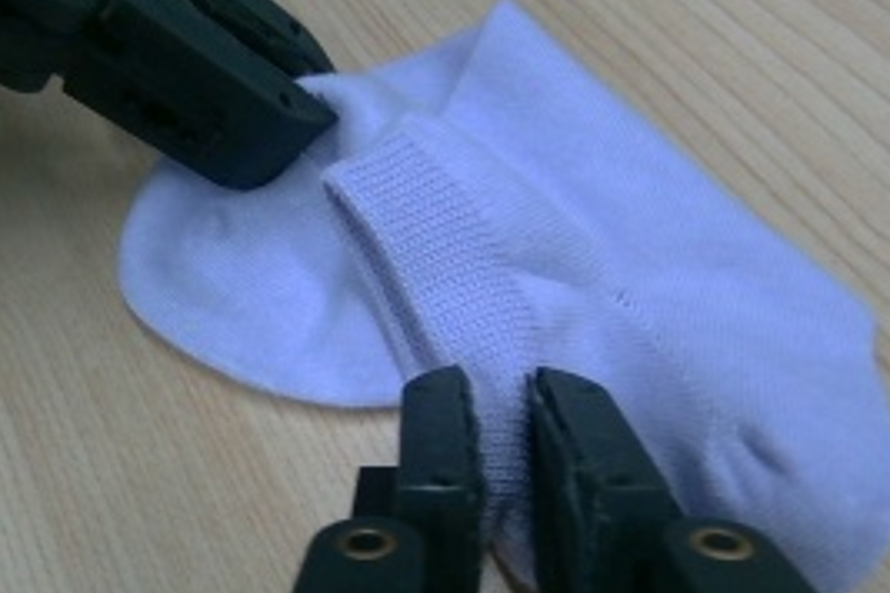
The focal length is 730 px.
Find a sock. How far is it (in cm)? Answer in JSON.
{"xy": [491, 234], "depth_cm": 9.8}
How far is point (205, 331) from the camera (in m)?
0.117
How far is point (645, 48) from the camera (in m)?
0.157
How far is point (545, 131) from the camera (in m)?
0.114
